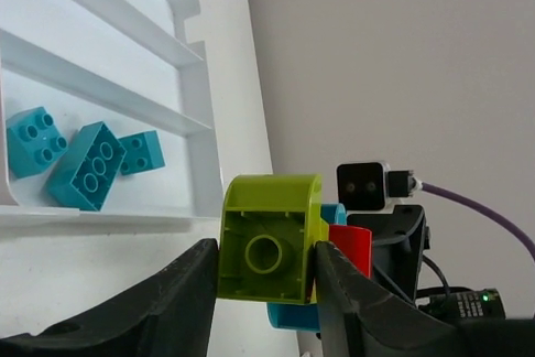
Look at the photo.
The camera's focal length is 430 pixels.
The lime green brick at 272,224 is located 1 centimetre from the end effector's fingertips.
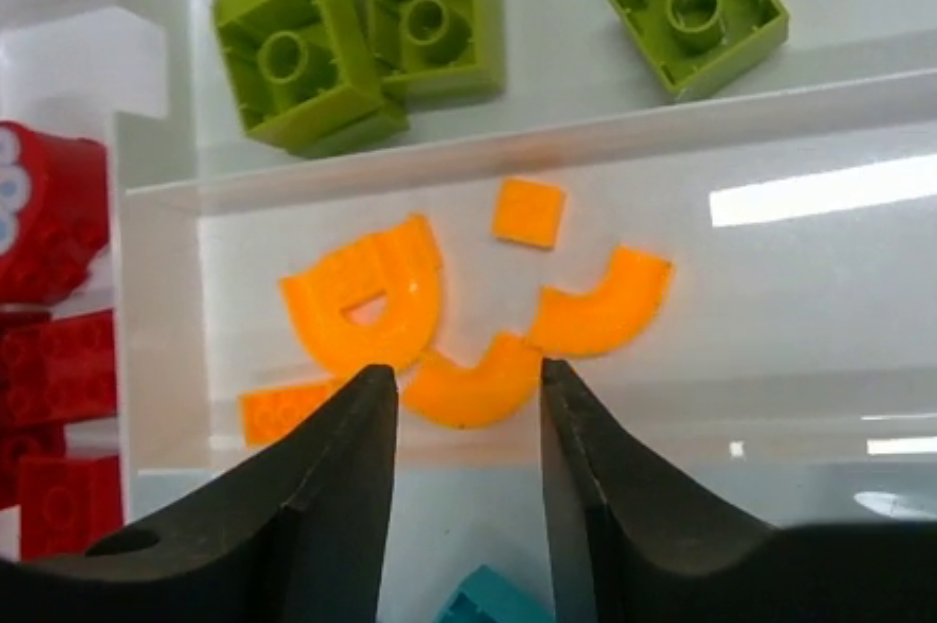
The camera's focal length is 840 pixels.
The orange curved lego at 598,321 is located 8 centimetres from the end effector's fingertips.
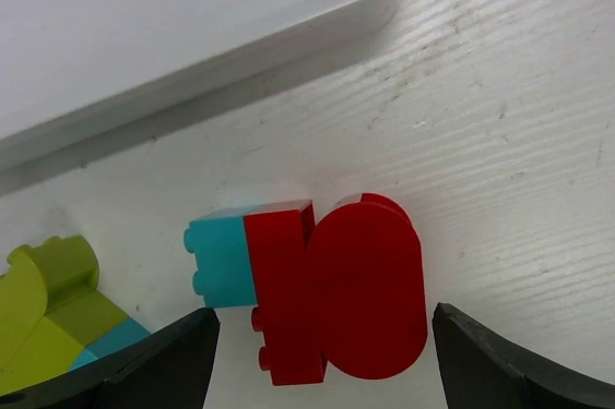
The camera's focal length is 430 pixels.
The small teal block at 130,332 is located 9 centimetres from the end effector's fingertips.
